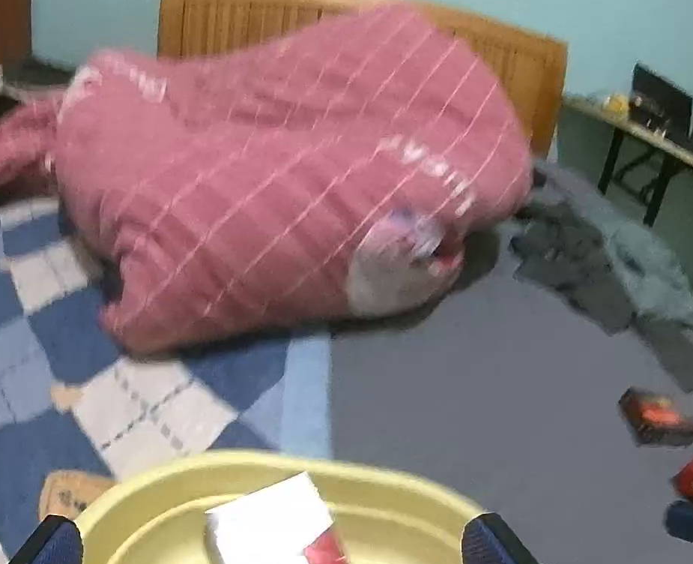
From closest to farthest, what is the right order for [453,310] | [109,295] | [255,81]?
[109,295] → [453,310] → [255,81]

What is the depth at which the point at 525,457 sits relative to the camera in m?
0.33

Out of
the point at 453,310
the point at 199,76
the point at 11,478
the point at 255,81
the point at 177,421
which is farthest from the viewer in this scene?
the point at 199,76

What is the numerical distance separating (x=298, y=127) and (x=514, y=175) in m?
0.24

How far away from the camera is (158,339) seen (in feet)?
1.09

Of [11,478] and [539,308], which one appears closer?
[11,478]

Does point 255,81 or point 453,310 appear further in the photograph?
point 255,81

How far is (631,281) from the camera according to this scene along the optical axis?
0.60 metres

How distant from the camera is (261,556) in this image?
0.18 meters

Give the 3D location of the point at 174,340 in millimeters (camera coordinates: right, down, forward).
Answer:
(-132, 42, 338)

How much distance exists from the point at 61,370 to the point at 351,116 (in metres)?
0.40

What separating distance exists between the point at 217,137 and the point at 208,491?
288 millimetres

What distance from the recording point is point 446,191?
15.84 inches

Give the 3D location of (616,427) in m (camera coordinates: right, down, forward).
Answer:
(0.267, 0.121, 0.381)

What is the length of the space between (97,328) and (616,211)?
1283 millimetres

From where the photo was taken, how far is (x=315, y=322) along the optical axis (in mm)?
424

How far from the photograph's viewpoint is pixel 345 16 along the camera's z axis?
630 millimetres

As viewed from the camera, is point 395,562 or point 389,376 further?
point 389,376

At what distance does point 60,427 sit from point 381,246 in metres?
0.28

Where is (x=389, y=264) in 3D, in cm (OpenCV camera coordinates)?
(3.5, -1.5, 37.6)

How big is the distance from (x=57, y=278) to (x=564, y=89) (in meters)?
1.79

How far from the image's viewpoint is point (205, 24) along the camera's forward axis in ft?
4.72

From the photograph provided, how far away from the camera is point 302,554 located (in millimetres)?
188
